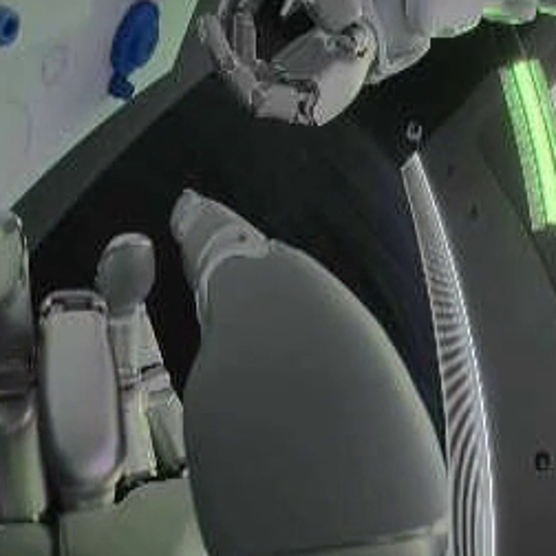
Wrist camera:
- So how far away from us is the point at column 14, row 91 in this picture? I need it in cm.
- Close to 11.3 cm.
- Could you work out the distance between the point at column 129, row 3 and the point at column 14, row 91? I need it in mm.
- approx 114 mm
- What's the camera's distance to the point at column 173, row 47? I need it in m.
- Roughly 0.334 m from the viewpoint.
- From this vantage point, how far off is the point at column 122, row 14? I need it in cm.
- Its depth is about 17.9 cm.
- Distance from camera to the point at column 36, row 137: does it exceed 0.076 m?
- yes
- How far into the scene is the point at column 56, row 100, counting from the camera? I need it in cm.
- The point at column 56, row 100 sits about 16.0 cm away.
